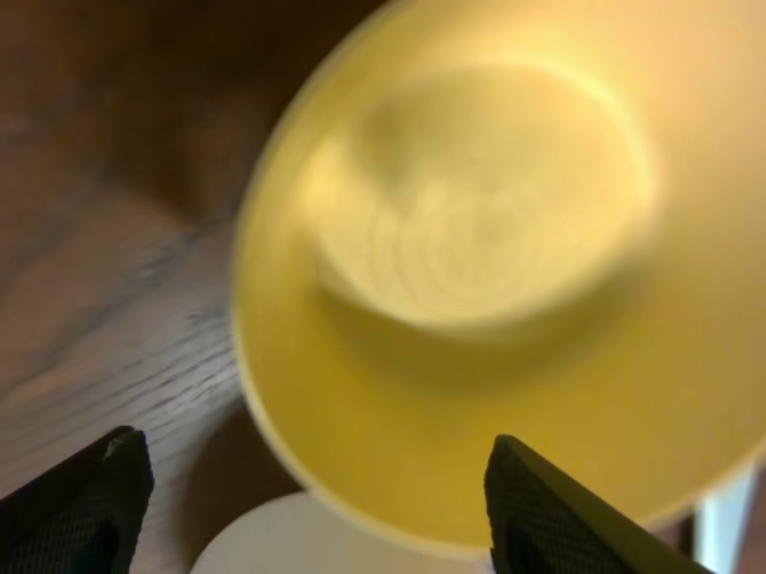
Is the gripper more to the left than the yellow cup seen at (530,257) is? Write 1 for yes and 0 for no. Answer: 1
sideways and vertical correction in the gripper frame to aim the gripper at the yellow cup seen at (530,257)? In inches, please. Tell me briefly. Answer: Move 2.3 inches right and 0.8 inches up.
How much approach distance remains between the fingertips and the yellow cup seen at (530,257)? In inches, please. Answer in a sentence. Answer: The approach depth from the fingertips to the yellow cup seen at (530,257) is about 2.3 inches.
